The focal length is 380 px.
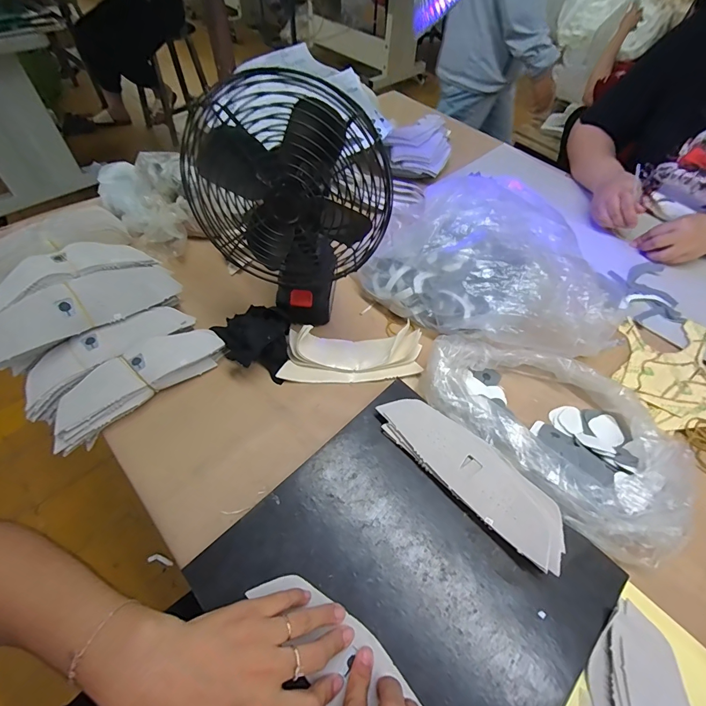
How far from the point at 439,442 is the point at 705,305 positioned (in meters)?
0.53

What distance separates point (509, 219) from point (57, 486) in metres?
1.38

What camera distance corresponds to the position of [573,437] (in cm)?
45.3

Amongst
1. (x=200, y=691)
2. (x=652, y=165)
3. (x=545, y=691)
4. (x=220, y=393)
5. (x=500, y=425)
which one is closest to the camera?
(x=200, y=691)

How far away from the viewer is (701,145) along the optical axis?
637 mm

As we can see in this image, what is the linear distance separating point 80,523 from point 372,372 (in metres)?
1.12

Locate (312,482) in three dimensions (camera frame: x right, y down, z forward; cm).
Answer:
(-4.3, 13.8, 40.1)

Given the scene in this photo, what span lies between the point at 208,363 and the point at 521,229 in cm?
45.2

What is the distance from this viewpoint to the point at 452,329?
516mm

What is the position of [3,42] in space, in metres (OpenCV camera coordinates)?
(-1.129, -1.004, 1.217)

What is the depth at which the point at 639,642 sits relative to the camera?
0.34 metres

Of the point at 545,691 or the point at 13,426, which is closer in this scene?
the point at 545,691

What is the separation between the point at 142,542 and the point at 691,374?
127.1cm

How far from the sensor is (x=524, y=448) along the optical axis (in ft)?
1.35

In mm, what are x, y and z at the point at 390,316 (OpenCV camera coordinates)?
(56, -55, 568)

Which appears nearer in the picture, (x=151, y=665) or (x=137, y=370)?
(x=151, y=665)

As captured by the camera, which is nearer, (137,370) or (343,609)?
(343,609)

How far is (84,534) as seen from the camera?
1.10 m

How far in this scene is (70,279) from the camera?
458 mm

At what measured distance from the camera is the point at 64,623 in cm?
26.1

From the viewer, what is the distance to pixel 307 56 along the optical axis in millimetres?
817

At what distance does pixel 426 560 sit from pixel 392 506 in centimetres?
5.8

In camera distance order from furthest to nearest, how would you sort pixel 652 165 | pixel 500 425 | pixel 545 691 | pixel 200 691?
pixel 652 165 → pixel 500 425 → pixel 545 691 → pixel 200 691
